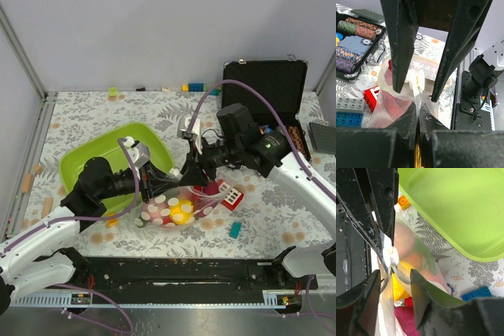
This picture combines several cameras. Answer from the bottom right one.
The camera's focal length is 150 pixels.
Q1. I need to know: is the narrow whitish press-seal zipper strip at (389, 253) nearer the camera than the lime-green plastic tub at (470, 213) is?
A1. yes

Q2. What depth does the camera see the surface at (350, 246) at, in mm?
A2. 437 millimeters

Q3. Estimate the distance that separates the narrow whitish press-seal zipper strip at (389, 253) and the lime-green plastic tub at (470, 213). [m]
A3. 0.348 meters

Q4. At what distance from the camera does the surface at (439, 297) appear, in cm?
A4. 8.2 centimeters

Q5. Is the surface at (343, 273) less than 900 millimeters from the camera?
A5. yes

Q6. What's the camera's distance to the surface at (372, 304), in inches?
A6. 3.8 inches

